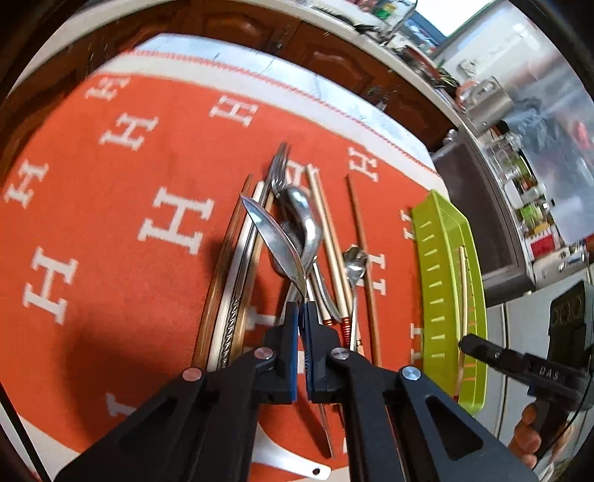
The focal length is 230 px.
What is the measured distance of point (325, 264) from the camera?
0.561ft

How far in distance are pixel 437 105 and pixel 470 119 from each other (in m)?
0.24

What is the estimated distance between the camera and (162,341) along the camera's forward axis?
0.337 ft

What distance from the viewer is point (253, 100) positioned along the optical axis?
8.25 inches

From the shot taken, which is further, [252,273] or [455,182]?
[455,182]

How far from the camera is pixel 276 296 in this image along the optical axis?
0.474 feet

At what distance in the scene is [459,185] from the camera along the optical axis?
66.4cm

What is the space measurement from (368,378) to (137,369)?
0.11 metres

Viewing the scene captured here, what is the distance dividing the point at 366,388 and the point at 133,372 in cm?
11.6

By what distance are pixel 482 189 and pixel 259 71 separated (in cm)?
76.7

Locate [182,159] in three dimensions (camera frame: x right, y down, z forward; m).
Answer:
(-0.085, -0.069, 0.147)

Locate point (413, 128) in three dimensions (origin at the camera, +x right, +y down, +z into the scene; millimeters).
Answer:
(468, -493, 731)

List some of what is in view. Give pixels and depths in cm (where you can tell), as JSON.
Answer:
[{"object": "white plastic spoon", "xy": [293, 463]}, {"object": "tray", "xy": [426, 267], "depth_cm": 23.0}, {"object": "orange cloth", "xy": [111, 193], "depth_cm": 11.2}, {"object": "large steel spoon", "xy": [276, 243], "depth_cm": 11.0}]

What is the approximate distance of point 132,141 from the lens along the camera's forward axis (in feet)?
0.43

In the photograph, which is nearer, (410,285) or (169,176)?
(169,176)

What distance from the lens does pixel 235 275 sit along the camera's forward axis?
5.36 inches

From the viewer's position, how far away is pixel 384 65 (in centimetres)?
51.5

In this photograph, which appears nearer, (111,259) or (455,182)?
(111,259)
